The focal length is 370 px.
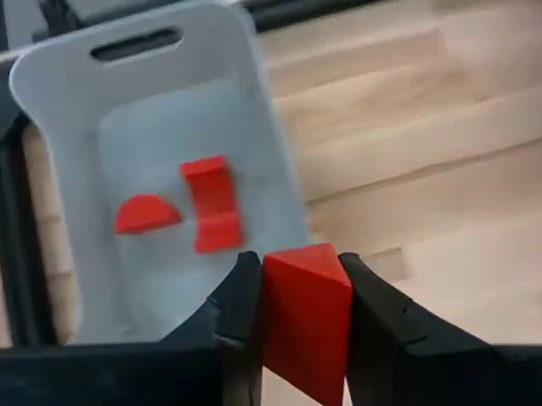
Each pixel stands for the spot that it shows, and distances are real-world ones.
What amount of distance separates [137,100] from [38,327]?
17.7 cm

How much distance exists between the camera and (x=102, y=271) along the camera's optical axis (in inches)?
9.62

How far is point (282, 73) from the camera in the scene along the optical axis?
0.923 feet

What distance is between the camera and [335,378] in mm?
84

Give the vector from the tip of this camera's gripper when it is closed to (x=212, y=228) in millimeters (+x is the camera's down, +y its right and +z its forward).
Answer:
(-3, -49, 139)

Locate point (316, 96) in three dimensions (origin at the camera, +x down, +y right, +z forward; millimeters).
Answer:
(-81, 35, 278)

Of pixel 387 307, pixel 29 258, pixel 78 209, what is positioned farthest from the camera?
pixel 29 258

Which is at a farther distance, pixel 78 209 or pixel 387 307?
pixel 78 209

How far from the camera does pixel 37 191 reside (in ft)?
0.91

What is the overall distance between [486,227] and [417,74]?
123 millimetres

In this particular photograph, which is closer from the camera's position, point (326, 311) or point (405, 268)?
point (326, 311)

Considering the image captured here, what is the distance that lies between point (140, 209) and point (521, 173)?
0.885 ft

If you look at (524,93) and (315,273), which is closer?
(315,273)

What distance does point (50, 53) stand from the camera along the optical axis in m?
0.21

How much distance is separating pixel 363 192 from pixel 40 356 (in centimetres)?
25.0

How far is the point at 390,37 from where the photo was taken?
0.28 metres

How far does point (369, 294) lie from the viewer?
0.257ft

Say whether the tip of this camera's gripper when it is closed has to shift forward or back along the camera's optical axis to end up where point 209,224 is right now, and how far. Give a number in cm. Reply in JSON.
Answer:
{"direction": "forward", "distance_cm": 14.0}

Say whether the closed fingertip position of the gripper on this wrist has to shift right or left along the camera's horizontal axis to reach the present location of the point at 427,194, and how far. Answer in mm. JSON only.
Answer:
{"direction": "right", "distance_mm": 104}

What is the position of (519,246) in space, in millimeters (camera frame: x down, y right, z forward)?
(31, 177, 258)

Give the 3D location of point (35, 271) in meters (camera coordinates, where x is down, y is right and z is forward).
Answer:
(0.049, -0.170, 0.260)

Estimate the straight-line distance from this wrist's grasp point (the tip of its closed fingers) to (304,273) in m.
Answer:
0.03

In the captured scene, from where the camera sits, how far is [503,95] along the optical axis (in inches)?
10.72

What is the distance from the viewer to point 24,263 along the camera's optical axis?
256mm

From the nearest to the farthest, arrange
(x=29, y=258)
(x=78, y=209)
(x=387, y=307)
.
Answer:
(x=387, y=307), (x=78, y=209), (x=29, y=258)

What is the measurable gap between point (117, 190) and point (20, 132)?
0.09 meters
